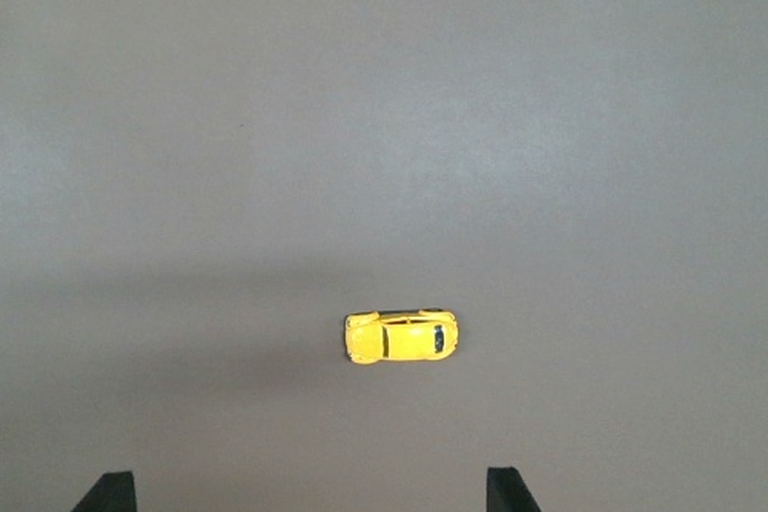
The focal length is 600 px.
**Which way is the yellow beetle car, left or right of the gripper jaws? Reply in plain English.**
Relative to my fingers, the yellow beetle car is on my right.

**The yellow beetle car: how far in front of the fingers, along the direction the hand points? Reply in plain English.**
Measured along the approach axis, the fingertips are short of the yellow beetle car by 38.4 cm.

